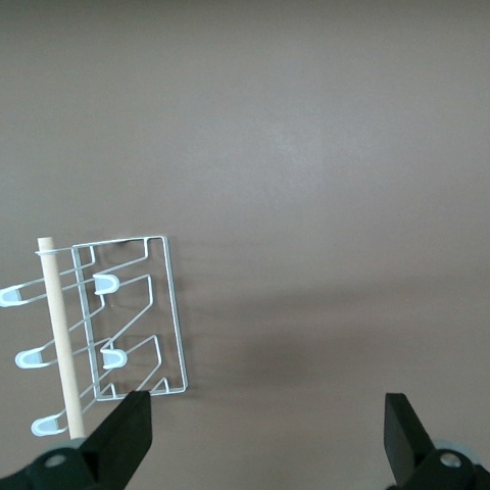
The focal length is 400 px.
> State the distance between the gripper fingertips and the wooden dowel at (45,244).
0.325 m
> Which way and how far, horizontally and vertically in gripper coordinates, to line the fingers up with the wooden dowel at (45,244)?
left by 0.233 m, then up by 0.048 m
